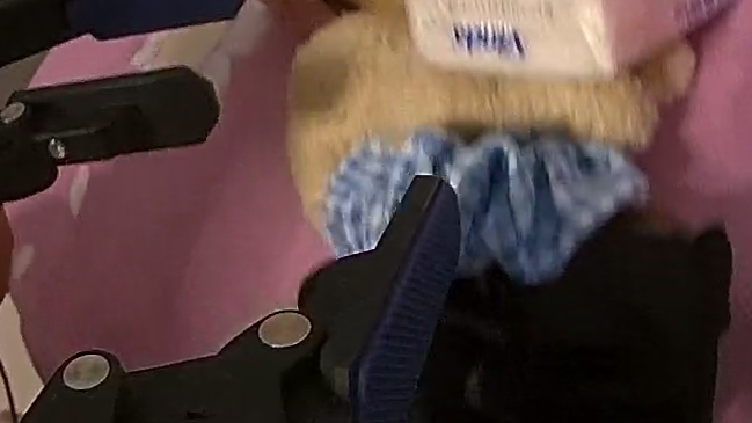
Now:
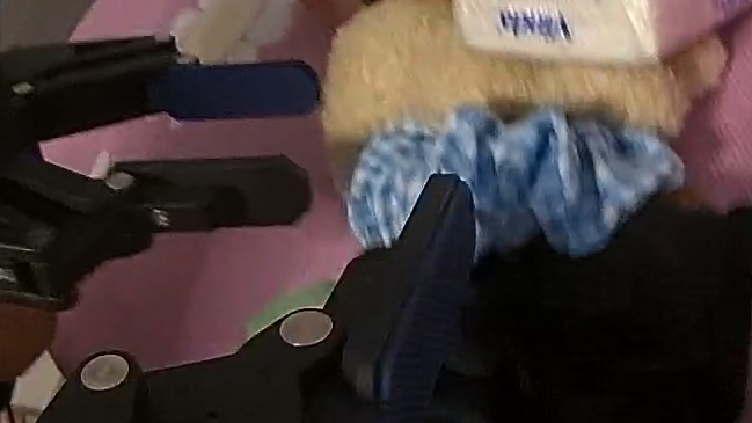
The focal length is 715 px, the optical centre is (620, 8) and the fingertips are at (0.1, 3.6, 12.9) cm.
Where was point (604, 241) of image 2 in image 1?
[559, 269]
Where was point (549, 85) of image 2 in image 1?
[513, 100]
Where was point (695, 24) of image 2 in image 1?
[657, 35]
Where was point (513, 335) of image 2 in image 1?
[470, 355]
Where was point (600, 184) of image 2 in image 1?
[557, 209]
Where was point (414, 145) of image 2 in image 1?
[379, 167]
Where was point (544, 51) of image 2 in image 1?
[500, 67]
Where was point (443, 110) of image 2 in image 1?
[405, 130]
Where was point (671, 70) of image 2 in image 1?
[639, 79]
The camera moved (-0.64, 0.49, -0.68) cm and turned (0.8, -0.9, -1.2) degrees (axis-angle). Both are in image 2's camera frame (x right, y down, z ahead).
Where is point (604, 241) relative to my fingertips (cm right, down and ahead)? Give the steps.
In image 1: (559, 269)
Lens distortion: small
Without the rotation = (559, 269) rotated by (-0.8, 0.9, 1.2) degrees = (564, 279)
Parallax in x = 564 - 604 = -40 px
Pixels from centre = 564 - 620 = -56 px
Depth = (focal length × move right - pixels from centre × move ahead) / parallax = (715 × (-0.64) - (-56) × (-0.68)) / (-40) = (-457.6 - 38.08) / (-40) = -495.68 / (-40) = 12.4 cm
Right of the camera ≈ -0.3 cm
Down from the camera ≈ 4.2 cm
Offset = (right, down, depth) - fingertips = (-0.3, 4.2, 12.4) - (0.1, 3.6, 12.9) = (-0.4, 0.6, -0.5) cm
Between the fingers? yes
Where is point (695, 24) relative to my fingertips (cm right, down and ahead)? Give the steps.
In image 1: (657, 35)
Lens distortion: small
Without the rotation = (657, 35) rotated by (-0.8, 0.9, 1.2) degrees = (668, 46)
Parallax in x = 668 - 695 = -27 px
Pixels from centre = 668 - 620 = 48 px
Depth = (focal length × move right - pixels from centre × move ahead) / parallax = (715 × (-0.64) - 48 × (-0.68)) / (-27) = (-457.6 - (-32.64)) / (-27) = -424.96 / (-27) = 15.7 cm
Right of the camera = (x - centre x) × depth / focal length = (695 - 620) × 15.7 / 715 = 1.6 cm
Down from the camera = (y - centre y) × depth / focal length = (24 - 8) × 15.7 / 715 = 0.4 cm
Offset = (right, down, depth) - fingertips = (1.6, 0.4, 15.7) - (0.1, 3.6, 12.9) = (1.5, -3.2, 2.8) cm
Between the fingers? no
